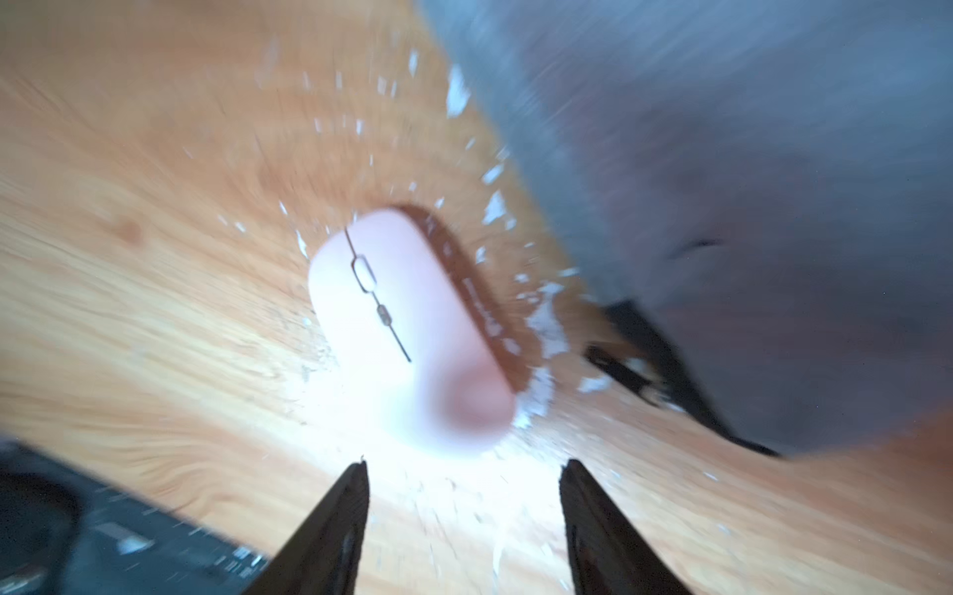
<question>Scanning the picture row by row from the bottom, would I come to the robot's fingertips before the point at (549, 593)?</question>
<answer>No.</answer>
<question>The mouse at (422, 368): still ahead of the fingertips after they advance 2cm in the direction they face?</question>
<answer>Yes.</answer>
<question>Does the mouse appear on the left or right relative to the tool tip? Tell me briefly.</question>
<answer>Left, no doubt.</answer>
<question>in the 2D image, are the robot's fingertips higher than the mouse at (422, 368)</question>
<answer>No.</answer>
